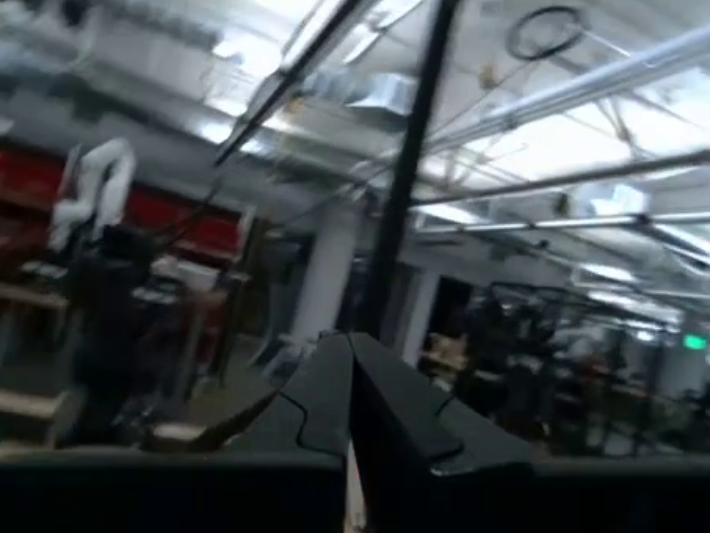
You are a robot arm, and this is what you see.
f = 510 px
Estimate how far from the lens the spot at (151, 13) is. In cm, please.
About 341.1 cm.
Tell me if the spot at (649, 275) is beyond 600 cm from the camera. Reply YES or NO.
NO
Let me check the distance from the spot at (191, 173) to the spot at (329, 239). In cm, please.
Around 140.2 cm, point to point.
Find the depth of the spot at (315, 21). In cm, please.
It's 306.5 cm away.
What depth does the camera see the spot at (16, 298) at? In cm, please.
The camera is 236.0 cm from the spot at (16, 298).
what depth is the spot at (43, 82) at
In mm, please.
3994 mm, roughly.
